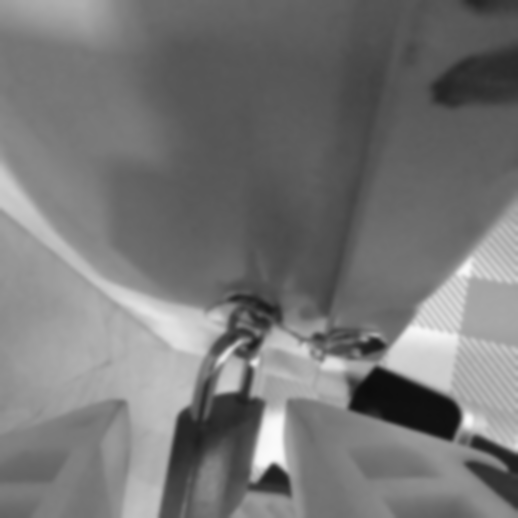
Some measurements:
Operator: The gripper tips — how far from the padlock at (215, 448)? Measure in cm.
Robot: 0.6 centimetres
